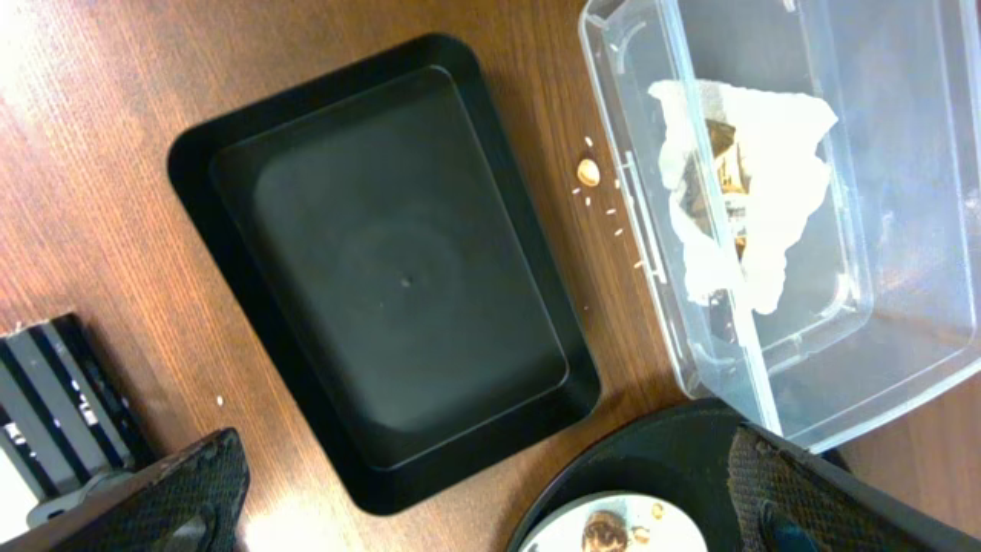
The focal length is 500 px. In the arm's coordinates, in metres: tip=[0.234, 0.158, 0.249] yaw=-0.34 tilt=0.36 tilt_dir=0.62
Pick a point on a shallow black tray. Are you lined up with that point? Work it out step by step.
Shallow black tray: pixel (348, 186)
Spot straight below the gripper: (411, 267)
Gap right in the picture: about -0.040 m
Gap up in the picture: about 0.055 m
Picture right, in the arm's axes = (cos(yaw), sin(yaw)) = (cos(-0.34), sin(-0.34)) = (0.943, -0.333)
Picture up, in the arm's axes = (-sin(yaw), cos(yaw)) = (0.333, 0.943)
Move = gap right * picture right + gap up * picture up = -0.040 * (0.943, -0.333) + 0.055 * (0.333, 0.943) = (-0.019, 0.065) m
Target = tip + move = (0.234, 0.158) + (-0.019, 0.065) = (0.215, 0.223) m
Distance to move = sqrt((-0.019)^2 + 0.065^2) = 0.068 m
Lined up (within 0.02 m)? 0.068 >= 0.02, so no
